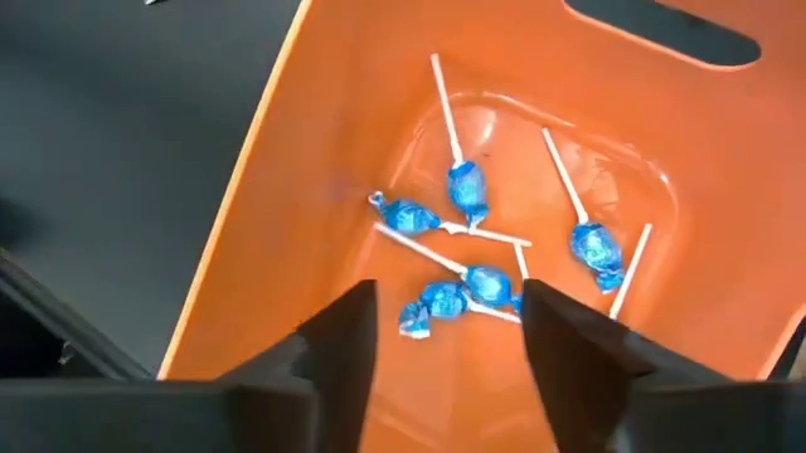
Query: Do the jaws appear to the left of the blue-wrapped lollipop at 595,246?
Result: yes
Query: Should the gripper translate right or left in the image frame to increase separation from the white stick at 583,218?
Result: left
